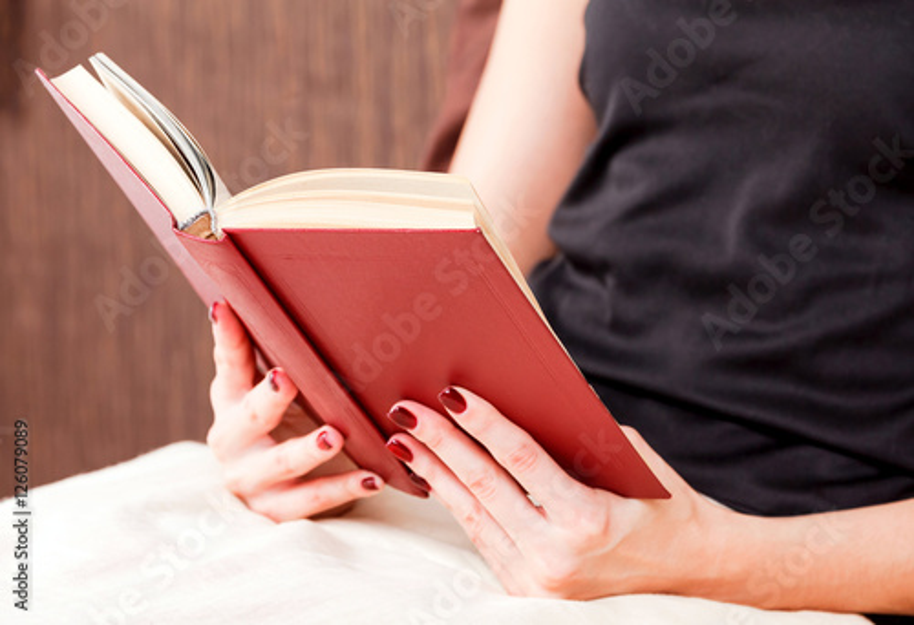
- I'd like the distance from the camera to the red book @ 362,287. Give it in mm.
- 522 millimetres.
